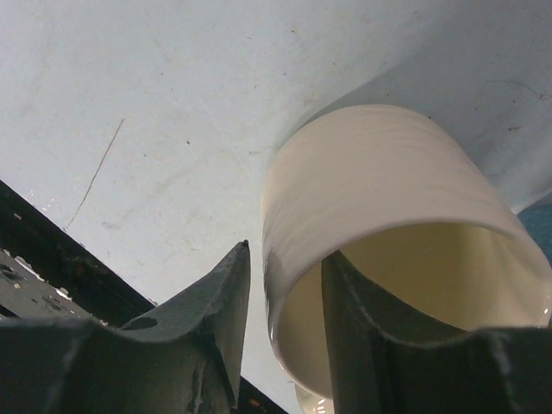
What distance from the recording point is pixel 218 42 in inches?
6.05

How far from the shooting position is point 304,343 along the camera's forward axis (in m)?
0.137

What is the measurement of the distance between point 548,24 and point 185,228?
191mm

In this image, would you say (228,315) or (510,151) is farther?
(510,151)

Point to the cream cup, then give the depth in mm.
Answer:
[386,172], 114 mm

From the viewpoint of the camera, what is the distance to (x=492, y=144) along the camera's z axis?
17.4cm

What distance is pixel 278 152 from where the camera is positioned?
0.177 metres

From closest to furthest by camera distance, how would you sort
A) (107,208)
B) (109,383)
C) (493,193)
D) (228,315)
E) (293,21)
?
1. (109,383)
2. (228,315)
3. (493,193)
4. (293,21)
5. (107,208)

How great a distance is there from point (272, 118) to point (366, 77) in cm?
4.5

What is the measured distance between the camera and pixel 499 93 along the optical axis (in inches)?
6.35

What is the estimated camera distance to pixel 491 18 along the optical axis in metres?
0.146

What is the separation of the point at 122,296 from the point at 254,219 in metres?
0.104

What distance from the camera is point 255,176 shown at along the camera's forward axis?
185mm

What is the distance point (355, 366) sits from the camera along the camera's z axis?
0.076m

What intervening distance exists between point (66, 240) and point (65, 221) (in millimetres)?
16

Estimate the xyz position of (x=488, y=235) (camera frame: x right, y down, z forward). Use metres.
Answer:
(0.081, 0.011, 0.138)

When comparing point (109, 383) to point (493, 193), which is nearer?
point (109, 383)

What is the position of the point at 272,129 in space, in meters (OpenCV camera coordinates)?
(-0.002, -0.036, 0.173)
